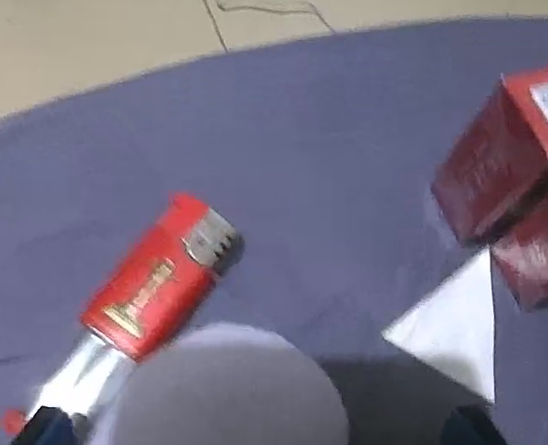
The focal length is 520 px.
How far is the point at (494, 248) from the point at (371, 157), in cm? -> 4.8 cm
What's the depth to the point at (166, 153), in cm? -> 15.6 cm
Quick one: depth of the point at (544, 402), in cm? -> 13.0 cm
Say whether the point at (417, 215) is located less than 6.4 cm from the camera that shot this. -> No
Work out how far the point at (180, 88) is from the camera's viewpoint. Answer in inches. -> 6.6 in
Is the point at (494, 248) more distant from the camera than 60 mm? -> Yes
